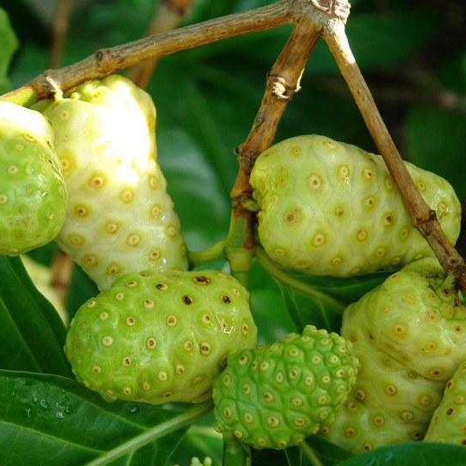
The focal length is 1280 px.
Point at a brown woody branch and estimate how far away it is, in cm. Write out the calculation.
Position in the image: (396, 160)
Edges: (326, 27), (464, 288)
Apparent size = √((464 − 326)² + (288 − 27)²) = 295 px
Real size ≈ 11.9 cm
Distance = focal length × real size ÷ apparent size = 1280 × 11.9 ÷ 295 = 51.6 cm
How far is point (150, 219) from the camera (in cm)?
53.3
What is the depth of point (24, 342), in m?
0.577
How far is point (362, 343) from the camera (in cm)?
51.7
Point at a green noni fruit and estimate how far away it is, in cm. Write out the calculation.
Position in the image: (115, 183)
Edges: (93, 80), (132, 269)
Apparent size = √((132 − 93)² + (269 − 80)²) = 193 px
Real size ≈ 8.0 cm
Distance = focal length × real size ÷ apparent size = 1280 × 8.0 ÷ 193 = 53.1 cm
